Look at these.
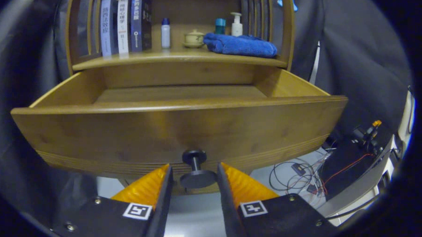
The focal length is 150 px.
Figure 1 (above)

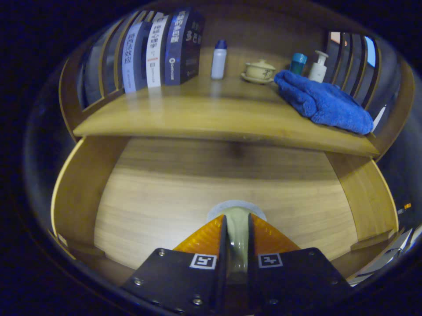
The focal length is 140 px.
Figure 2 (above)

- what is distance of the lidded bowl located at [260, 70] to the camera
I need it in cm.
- 26.5 cm from the camera.
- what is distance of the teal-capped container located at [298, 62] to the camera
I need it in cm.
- About 23.8 cm.
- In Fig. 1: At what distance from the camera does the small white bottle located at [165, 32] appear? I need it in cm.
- Its depth is about 43.9 cm.
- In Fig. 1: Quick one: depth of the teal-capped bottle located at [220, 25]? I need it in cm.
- I'd estimate 47.2 cm.
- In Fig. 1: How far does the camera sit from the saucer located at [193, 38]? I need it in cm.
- Around 46.4 cm.
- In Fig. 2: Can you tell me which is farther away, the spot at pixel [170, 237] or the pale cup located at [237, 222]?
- The spot at pixel [170, 237] sits farther back.
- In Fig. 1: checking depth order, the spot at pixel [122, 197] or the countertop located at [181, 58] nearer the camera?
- Pretty sure it's the spot at pixel [122, 197].
